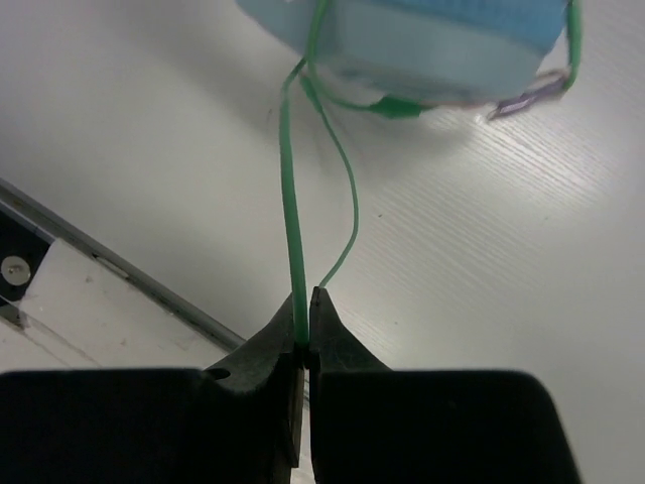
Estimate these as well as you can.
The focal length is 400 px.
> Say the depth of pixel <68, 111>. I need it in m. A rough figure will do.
0.35 m from the camera.
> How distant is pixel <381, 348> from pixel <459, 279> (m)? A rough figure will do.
About 0.09 m, straight-line.
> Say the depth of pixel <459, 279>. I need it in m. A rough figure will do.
The depth is 0.34 m.
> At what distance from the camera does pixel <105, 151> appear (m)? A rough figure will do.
Looks like 0.36 m.
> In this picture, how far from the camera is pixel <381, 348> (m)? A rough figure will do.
Approximately 0.36 m.
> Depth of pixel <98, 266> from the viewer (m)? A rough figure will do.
Its depth is about 0.37 m.
